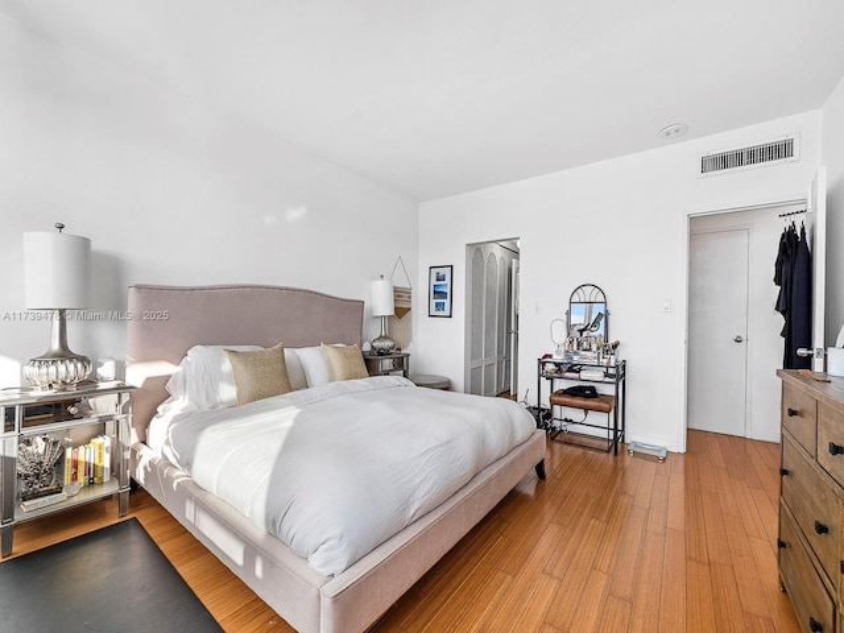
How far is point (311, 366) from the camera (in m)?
3.045
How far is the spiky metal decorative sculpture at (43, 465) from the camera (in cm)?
198.8
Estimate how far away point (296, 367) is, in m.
2.928
